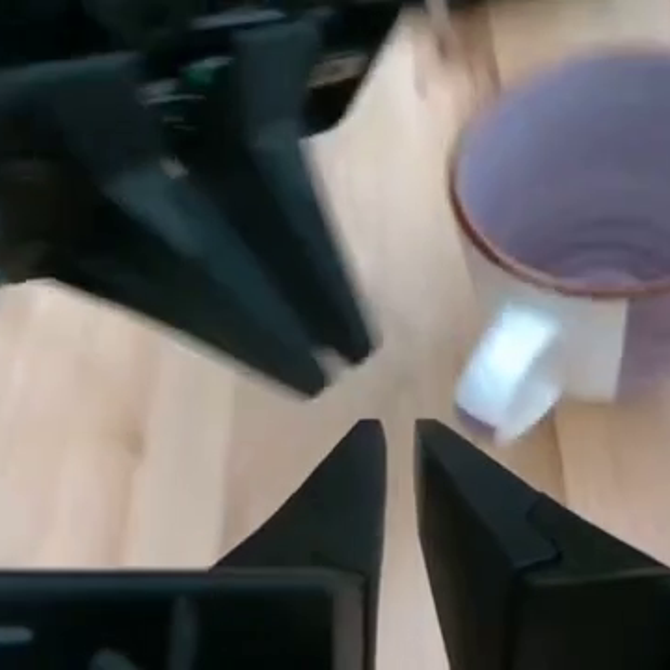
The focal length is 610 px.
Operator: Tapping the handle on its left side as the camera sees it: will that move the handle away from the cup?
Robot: no
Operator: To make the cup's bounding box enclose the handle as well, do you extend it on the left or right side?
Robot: left
